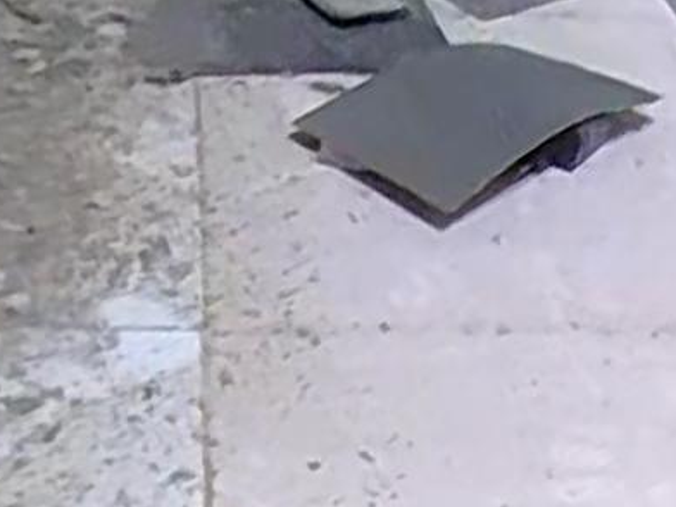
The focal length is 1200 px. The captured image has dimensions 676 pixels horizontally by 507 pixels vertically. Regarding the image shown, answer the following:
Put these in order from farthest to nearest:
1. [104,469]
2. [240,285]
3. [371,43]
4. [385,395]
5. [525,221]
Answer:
[371,43] → [525,221] → [240,285] → [385,395] → [104,469]

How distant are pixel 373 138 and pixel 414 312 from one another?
0.170 metres

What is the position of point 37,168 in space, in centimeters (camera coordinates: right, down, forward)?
(-18.5, -5.3, 73.4)

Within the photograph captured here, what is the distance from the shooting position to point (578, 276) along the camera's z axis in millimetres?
705

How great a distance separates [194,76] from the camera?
857 mm

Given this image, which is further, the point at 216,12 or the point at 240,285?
the point at 216,12

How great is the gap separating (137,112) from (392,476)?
354 millimetres

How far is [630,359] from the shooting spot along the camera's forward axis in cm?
64.6

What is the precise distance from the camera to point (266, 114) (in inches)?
32.42

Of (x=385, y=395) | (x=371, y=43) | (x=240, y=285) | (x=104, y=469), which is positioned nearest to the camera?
(x=104, y=469)

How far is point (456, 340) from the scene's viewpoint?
64.1 centimetres

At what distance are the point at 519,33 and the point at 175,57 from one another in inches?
11.09

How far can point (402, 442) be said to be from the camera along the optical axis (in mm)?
578

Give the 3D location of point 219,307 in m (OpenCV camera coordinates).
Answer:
(-0.064, 0.029, 0.647)

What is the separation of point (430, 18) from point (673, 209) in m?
0.287

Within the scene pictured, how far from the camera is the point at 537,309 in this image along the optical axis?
672mm

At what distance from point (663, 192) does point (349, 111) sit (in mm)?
212

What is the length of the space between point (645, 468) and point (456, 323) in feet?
0.416

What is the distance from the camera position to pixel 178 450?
1.832 feet

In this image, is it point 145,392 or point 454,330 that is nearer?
point 145,392

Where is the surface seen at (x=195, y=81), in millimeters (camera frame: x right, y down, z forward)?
(-101, -122, 853)

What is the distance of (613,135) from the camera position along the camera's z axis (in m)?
0.832
